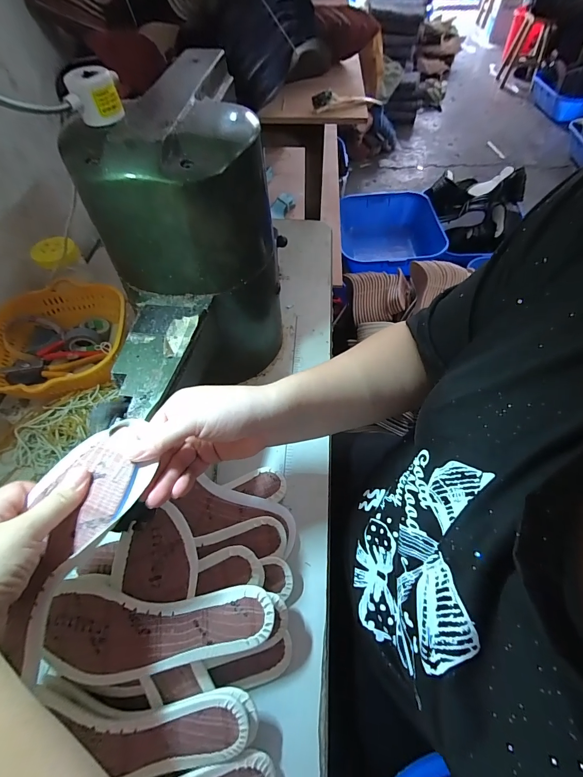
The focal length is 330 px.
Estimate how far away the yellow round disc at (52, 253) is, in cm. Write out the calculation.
Edge pixels: (31, 258), (78, 247)
Physical size ≈ 8.6 cm
Size in pixels = √((78 − 31)² + (258 − 247)²) = 48 px
Distance from the camera = focal length × physical size / size in pixels = 330 × 8.6 / 48 = 59.1 cm
